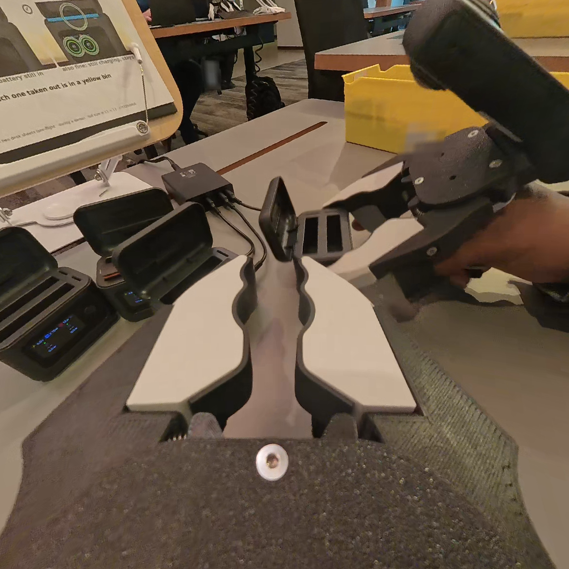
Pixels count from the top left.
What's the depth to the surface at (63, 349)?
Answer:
About 203 mm
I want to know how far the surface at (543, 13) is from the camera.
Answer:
About 547 mm
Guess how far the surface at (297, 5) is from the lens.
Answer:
About 971 mm
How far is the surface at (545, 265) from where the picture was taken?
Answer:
About 179 mm
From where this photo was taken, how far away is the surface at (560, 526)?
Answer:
About 140 mm
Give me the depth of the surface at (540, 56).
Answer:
About 445 mm
